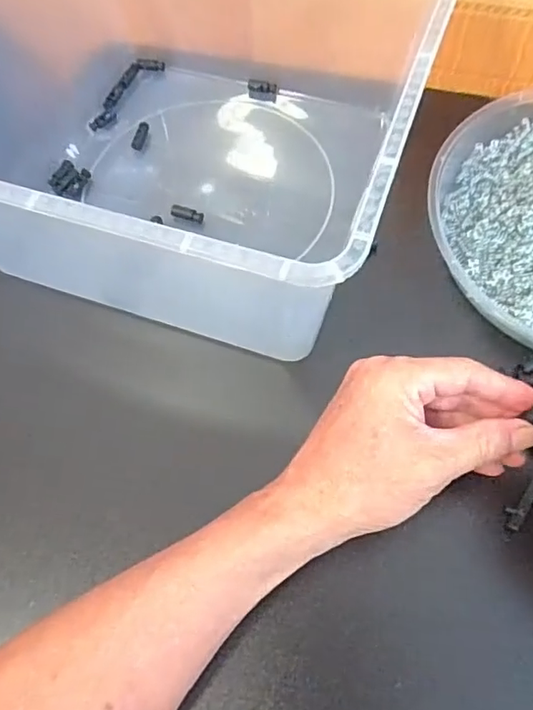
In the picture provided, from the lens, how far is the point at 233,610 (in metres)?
0.257

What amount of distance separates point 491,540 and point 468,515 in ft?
0.067

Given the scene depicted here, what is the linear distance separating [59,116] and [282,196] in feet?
0.915

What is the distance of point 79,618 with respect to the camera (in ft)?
0.815

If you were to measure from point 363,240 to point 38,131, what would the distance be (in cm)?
44.7

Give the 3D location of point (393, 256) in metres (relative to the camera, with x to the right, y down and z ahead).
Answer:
(0.093, -0.072, 0.391)

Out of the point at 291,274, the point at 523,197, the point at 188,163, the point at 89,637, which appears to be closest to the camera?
the point at 291,274

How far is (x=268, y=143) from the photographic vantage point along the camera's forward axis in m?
0.442

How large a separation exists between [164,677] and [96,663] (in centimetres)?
3.1

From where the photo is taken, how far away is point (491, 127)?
41.4cm

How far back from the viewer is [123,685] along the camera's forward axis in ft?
0.769

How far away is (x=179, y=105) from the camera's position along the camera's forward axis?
468 millimetres

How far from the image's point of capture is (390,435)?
0.827 ft

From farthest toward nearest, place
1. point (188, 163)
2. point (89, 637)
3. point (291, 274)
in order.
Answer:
point (188, 163)
point (89, 637)
point (291, 274)

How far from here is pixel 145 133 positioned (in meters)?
0.453

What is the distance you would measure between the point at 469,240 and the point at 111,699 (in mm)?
344

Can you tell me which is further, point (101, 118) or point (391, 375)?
point (101, 118)

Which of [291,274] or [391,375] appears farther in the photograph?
[391,375]

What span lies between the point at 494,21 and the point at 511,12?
0.040ft

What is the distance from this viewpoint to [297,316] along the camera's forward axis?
36.1 centimetres

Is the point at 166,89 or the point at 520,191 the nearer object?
the point at 520,191

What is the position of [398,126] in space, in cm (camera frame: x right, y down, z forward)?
(6.1, -10.6, 24.9)

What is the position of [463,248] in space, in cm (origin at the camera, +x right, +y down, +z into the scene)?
(13.8, -7.5, 37.6)
